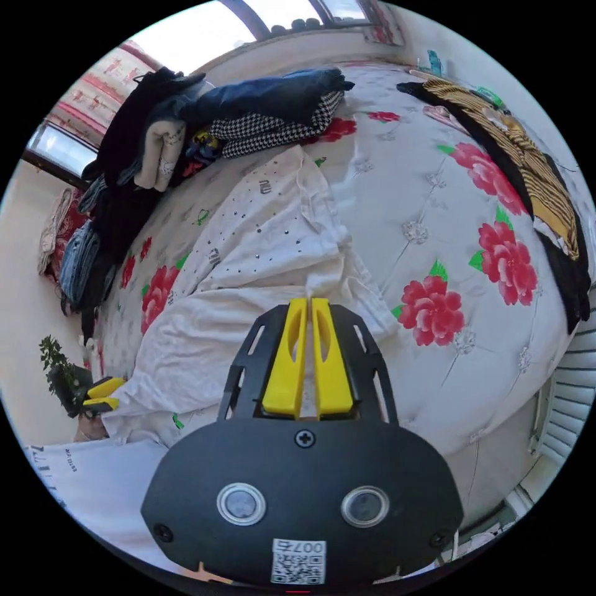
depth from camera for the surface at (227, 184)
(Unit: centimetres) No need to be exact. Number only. 34
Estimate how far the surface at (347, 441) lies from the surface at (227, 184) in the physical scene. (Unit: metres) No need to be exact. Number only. 0.48
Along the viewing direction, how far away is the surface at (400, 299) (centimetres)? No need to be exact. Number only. 18
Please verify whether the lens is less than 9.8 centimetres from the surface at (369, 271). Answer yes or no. No.
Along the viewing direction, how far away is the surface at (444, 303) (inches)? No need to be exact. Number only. 7
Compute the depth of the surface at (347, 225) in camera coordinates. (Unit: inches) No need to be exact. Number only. 9
